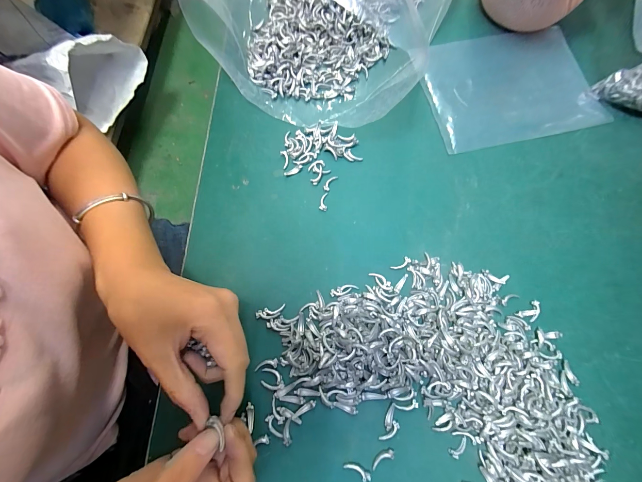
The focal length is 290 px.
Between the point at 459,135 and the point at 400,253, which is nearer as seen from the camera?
the point at 400,253

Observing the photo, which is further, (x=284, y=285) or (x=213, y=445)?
(x=284, y=285)

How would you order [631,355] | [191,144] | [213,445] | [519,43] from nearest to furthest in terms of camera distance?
[213,445] < [631,355] < [519,43] < [191,144]

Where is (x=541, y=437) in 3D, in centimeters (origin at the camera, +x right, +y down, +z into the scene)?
(17.9, 15.9, 23.4)

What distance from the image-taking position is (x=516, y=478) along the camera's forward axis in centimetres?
22.7

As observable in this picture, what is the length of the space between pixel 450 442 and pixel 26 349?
12.21 inches

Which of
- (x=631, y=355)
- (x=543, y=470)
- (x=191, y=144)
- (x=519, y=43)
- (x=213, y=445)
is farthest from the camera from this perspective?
(x=191, y=144)

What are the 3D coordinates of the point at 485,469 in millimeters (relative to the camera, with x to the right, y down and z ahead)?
(133, 184, 233)

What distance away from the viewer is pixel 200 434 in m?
0.18

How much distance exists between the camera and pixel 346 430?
9.46 inches

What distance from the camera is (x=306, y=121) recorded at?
0.32 m

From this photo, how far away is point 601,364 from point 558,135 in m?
0.24

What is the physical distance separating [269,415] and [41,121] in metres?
0.31

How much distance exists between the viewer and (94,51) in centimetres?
94.7

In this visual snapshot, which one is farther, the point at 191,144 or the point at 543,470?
the point at 191,144

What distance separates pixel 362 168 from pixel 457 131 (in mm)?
120

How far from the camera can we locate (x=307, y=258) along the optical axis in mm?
281

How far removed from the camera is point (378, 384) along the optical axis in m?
0.24

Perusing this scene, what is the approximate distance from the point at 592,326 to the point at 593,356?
0.03m

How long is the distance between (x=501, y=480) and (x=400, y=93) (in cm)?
37.7

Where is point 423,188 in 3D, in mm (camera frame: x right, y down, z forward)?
(107, -55, 304)

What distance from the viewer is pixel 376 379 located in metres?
0.24

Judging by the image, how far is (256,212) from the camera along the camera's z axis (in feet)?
0.96
